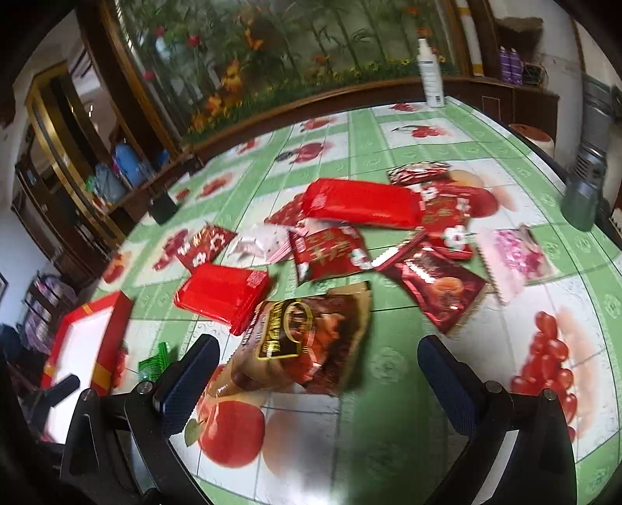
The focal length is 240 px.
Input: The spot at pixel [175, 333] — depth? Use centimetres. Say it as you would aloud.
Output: Twenty centimetres
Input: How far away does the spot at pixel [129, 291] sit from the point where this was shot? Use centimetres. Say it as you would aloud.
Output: Twenty-nine centimetres
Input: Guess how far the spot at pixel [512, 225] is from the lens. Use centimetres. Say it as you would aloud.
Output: Sixteen centimetres
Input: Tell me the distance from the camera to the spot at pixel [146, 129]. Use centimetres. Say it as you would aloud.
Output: One hundred twelve centimetres
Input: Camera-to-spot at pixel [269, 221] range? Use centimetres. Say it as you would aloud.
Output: Twenty-seven centimetres
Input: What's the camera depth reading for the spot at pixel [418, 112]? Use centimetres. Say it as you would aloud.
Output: Forty centimetres
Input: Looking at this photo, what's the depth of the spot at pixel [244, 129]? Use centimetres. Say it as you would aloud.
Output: One hundred ten centimetres
